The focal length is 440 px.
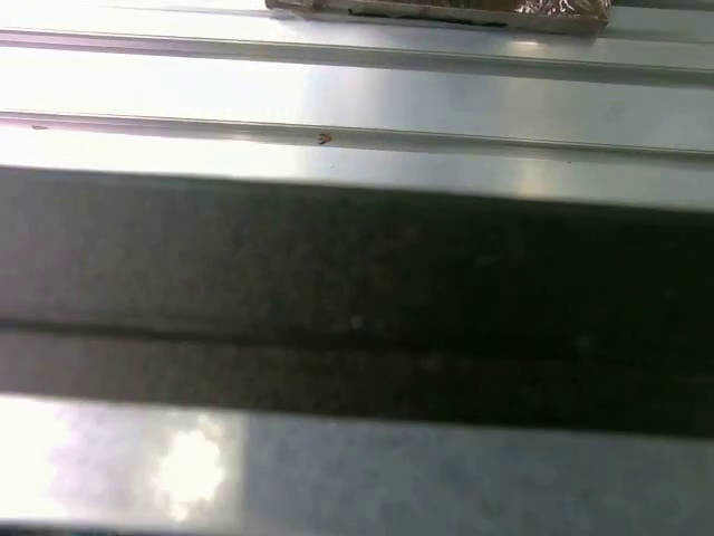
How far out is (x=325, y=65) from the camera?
21.0 centimetres

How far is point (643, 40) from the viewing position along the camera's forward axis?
8.32 inches

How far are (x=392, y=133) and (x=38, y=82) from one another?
16.8 centimetres

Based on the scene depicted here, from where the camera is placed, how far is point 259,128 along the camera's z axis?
0.678 ft

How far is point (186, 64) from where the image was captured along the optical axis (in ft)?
0.68

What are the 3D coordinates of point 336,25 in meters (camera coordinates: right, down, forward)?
(-0.009, -0.119, 0.211)

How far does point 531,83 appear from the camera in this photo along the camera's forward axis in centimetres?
21.0

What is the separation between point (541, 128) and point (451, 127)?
4.3 centimetres

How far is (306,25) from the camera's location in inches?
8.27

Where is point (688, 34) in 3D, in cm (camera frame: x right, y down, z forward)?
(16.2, -11.5, 21.2)

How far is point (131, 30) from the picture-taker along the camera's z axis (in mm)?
207

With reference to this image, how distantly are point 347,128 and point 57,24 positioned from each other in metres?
0.15

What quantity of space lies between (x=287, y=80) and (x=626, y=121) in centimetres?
16.2

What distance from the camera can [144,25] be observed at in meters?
0.21

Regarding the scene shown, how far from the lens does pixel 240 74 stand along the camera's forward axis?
208mm

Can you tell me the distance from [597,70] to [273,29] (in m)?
0.16

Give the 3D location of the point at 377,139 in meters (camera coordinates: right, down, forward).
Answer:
(0.011, -0.063, 0.210)

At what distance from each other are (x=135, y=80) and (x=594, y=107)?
21.7 centimetres
